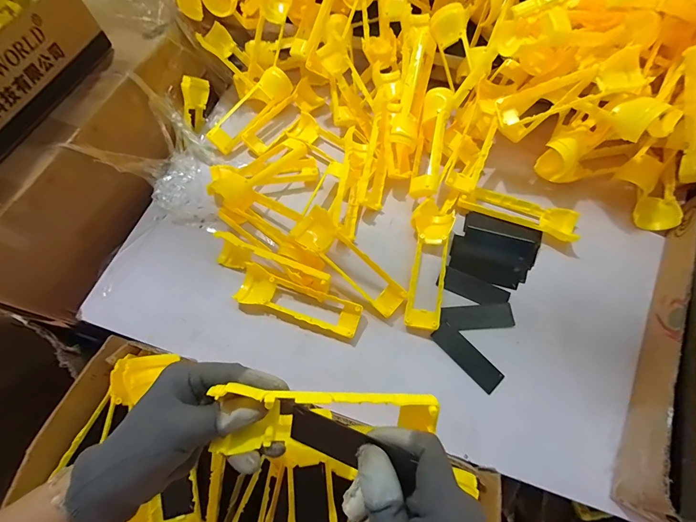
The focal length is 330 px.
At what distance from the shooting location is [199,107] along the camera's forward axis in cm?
57.4

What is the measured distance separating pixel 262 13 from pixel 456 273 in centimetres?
50.6

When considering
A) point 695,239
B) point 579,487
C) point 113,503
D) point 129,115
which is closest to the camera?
point 113,503

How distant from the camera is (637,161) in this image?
0.469 metres

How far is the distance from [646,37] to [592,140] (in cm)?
14.1

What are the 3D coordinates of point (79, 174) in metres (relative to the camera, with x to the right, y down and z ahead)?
(-0.345, -0.111, 0.430)

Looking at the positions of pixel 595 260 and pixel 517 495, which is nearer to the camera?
pixel 595 260

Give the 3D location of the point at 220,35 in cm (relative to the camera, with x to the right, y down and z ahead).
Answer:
(-21.6, -38.1, 56.5)

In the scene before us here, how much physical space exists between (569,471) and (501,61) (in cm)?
54.9

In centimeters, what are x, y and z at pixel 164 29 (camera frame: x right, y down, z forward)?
(-28.5, -36.0, 52.1)

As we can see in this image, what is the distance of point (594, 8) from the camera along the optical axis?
1.422 feet

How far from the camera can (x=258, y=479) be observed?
0.335 m

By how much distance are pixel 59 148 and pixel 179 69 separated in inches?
8.83

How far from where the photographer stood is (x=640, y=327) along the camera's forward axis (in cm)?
41.7

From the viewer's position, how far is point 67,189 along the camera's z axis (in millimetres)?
424

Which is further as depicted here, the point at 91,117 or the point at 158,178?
the point at 158,178

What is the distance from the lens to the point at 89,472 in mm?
209

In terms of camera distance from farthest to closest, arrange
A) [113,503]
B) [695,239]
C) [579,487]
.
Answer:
[695,239] → [579,487] → [113,503]

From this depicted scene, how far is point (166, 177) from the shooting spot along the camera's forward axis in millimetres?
518

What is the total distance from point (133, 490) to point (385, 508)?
6.30 inches

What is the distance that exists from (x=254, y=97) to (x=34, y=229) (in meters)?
0.381

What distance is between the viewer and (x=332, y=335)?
1.365ft

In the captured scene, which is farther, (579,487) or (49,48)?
(49,48)
